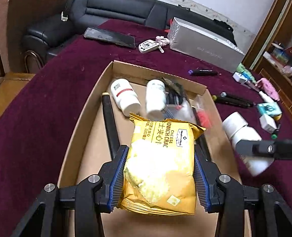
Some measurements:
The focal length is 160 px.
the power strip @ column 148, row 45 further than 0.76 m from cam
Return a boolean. false
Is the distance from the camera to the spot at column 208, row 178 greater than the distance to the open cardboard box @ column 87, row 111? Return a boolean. false
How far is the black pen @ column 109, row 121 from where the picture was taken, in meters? approx. 0.201 m
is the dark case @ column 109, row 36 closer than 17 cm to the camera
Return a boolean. false
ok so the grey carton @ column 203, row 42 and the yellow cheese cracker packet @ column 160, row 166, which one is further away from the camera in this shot the grey carton
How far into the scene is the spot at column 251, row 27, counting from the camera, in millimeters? approx. 1365 mm
